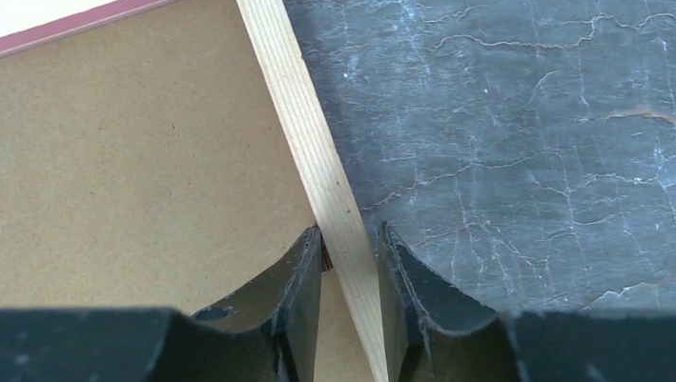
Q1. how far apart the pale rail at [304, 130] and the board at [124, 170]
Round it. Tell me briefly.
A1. Roughly 0.07 metres.

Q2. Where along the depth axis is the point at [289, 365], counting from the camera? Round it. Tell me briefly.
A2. That's 0.07 metres.

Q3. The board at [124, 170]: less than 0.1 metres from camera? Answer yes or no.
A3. No.

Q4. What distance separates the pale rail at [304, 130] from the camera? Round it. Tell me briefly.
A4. Somewhere near 0.16 metres.

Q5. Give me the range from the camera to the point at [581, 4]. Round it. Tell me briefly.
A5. The camera is 0.17 metres from the point at [581, 4].

